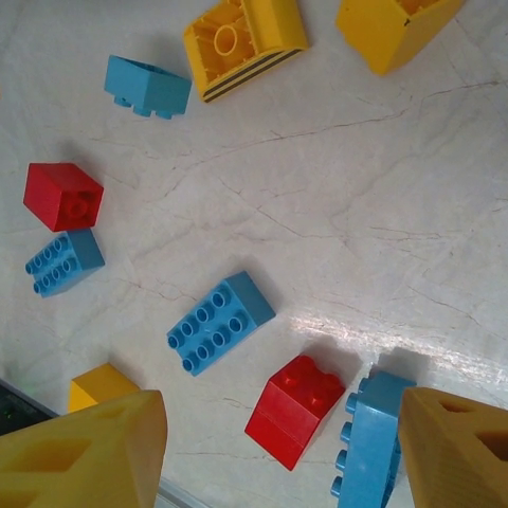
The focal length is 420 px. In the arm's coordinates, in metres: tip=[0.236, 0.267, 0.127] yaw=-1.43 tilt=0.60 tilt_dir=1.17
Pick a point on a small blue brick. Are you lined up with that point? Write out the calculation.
Small blue brick: at (146, 87)
Going straight down, the gripper lands at: (408, 295)
Gap right in the picture: about -0.124 m
Gap up in the picture: about 0.100 m
Picture right, in the arm's axes = (cos(yaw), sin(yaw)) = (cos(-1.43), sin(-1.43)) = (0.140, -0.990)
Picture up, in the arm's axes = (-sin(yaw), cos(yaw)) = (0.990, 0.140)
Move = gap right * picture right + gap up * picture up = -0.124 * (0.140, -0.990) + 0.100 * (0.990, 0.140) = (0.082, 0.137) m
New position = tip + move = (0.236, 0.267) + (0.082, 0.137) = (0.318, 0.404) m
Distance to move = sqrt(0.082^2 + 0.137^2) = 0.160 m
Lined up (within 0.02 m)? 0.160 >= 0.02, so no
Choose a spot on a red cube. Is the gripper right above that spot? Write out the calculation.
Red cube: at (61, 195)
Going straight down, the gripper lands at: (408, 295)
Gap right in the picture: about -0.211 m
Gap up in the picture: about 0.047 m
Picture right, in the arm's axes = (cos(yaw), sin(yaw)) = (cos(-1.43), sin(-1.43)) = (0.140, -0.990)
Picture up, in the arm's axes = (-sin(yaw), cos(yaw)) = (0.990, 0.140)
Move = gap right * picture right + gap up * picture up = -0.211 * (0.140, -0.990) + 0.047 * (0.990, 0.140) = (0.017, 0.215) m
New position = tip + move = (0.236, 0.267) + (0.017, 0.215) = (0.253, 0.482) m
Distance to move = sqrt(0.017^2 + 0.215^2) = 0.216 m
Lined up (within 0.02 m)? 0.216 >= 0.02, so no
